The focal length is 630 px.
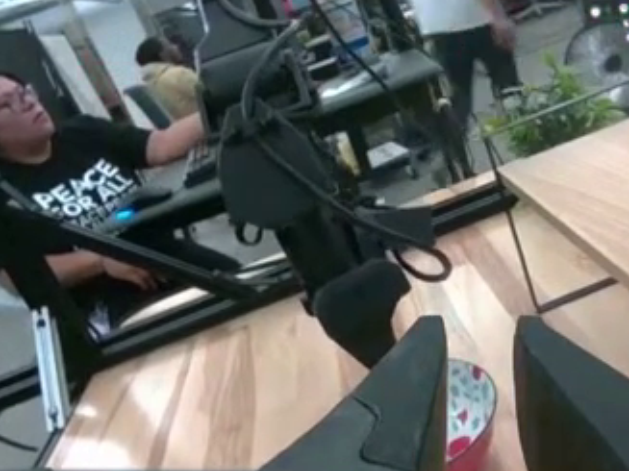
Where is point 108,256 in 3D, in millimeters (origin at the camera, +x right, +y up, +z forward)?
(-244, -25, 804)

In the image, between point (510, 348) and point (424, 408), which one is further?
point (510, 348)

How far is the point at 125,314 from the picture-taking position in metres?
0.985

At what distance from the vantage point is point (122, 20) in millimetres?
4609

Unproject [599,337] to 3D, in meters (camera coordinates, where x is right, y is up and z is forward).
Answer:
(0.241, -0.087, 0.498)

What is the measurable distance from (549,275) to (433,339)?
0.569m

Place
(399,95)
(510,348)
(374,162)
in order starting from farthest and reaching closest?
1. (374,162)
2. (399,95)
3. (510,348)

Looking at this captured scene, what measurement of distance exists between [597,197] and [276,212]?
0.703 ft

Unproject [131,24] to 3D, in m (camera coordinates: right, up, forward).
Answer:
(-1.263, 1.496, 4.641)

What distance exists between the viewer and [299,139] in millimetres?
387

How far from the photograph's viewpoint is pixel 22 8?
4375mm

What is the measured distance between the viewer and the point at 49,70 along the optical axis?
3.814m

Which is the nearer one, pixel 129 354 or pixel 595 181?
pixel 595 181

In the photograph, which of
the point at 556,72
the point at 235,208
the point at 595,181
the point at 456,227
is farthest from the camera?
the point at 456,227

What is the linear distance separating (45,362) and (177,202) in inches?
22.44

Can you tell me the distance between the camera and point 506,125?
0.740 m

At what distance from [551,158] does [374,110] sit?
0.792 m

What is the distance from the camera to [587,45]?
3527mm

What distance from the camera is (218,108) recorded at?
451 millimetres

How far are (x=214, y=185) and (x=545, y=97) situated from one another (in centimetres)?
78.2

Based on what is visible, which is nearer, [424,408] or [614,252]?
[424,408]

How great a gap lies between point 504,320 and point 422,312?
0.103 meters

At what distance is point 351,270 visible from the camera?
451 millimetres
